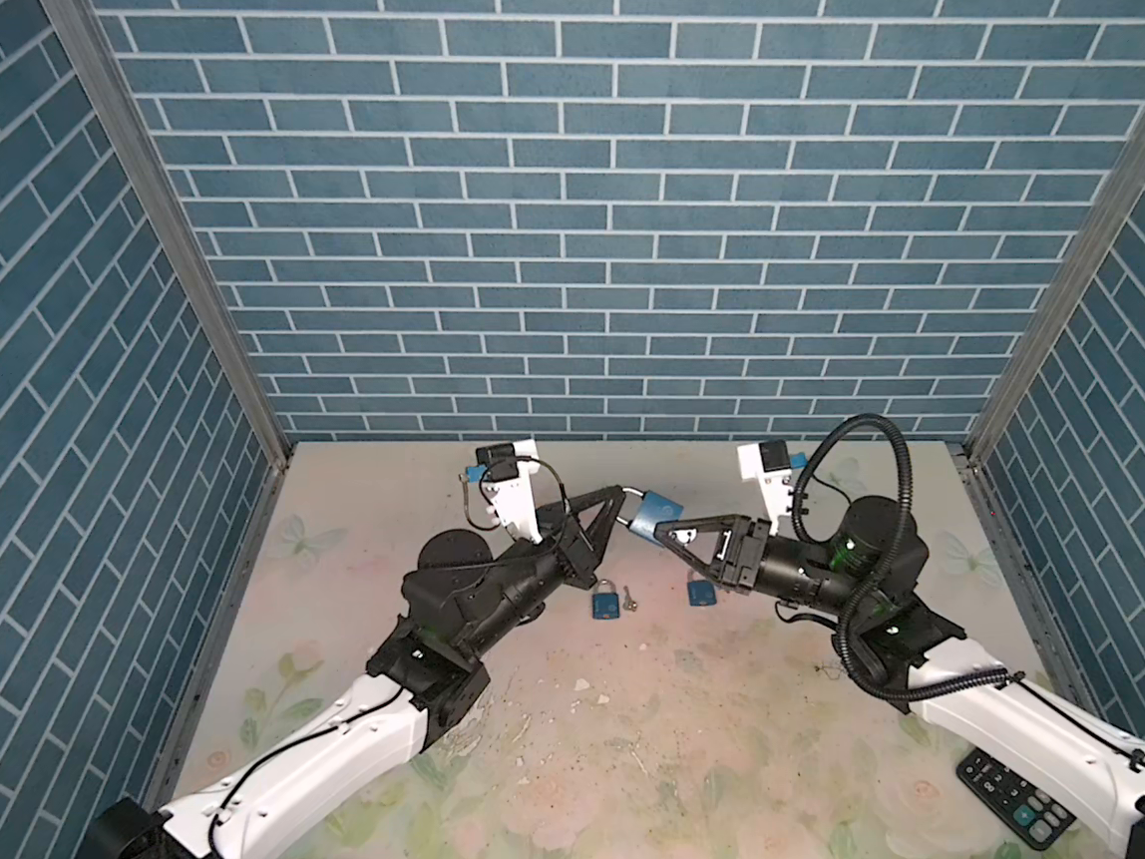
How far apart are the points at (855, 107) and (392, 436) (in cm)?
81.4
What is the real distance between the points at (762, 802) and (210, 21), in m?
1.063
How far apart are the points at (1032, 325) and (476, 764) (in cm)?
99.9
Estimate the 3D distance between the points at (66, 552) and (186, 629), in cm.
26.2
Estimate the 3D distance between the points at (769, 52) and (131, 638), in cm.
99.6
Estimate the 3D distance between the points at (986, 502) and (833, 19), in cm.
78.5
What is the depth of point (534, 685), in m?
0.962
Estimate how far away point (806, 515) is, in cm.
69.1
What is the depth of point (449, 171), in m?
0.912
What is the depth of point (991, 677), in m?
0.538
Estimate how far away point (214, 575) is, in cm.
108.2
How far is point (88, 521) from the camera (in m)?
0.805
